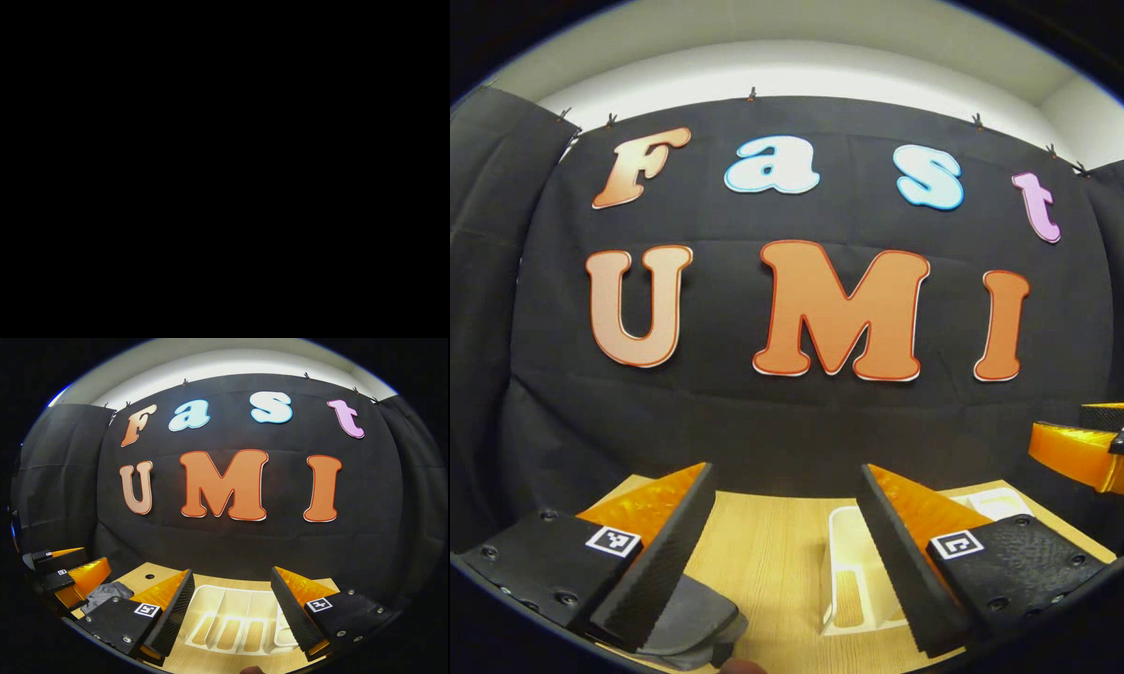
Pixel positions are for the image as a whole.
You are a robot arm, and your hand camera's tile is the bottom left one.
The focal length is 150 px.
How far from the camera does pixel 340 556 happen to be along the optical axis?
0.539m

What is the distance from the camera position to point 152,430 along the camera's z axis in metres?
0.674

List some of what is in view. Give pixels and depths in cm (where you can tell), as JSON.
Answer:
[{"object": "wooden table", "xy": [226, 662]}, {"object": "white bookshelf", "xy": [226, 618], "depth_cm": 39.8}]

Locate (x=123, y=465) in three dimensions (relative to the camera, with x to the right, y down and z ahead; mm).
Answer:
(-617, -284, 738)

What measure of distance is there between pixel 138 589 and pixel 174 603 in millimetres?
730

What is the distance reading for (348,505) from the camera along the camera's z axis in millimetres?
499

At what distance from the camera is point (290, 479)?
54.4 centimetres

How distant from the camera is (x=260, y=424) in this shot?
21.26 inches

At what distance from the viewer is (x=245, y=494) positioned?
58.5 cm

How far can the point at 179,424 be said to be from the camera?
63.4 cm

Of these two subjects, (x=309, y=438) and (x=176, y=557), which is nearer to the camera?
(x=309, y=438)

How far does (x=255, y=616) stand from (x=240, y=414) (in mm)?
924

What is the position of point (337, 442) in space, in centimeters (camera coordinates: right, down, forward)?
(51.1, -33.0, 47.0)

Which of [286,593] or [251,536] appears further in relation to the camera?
[251,536]

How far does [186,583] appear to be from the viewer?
0.117 meters

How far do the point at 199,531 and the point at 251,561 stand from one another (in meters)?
0.295

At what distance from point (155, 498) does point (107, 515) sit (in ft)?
1.708

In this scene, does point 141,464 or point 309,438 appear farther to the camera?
point 141,464
